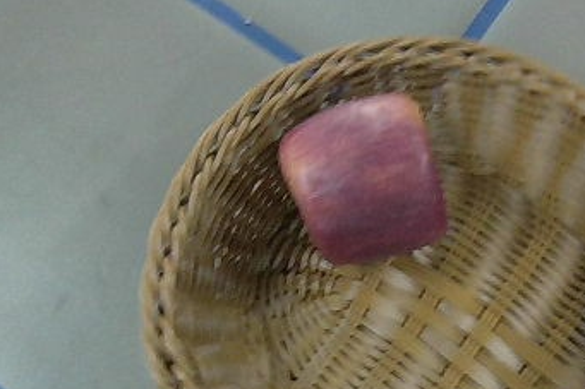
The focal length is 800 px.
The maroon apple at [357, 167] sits 13.3 in from the camera.
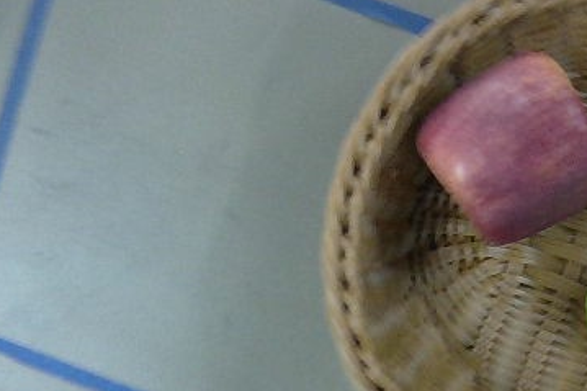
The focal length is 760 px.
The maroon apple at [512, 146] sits 11.9 in from the camera.
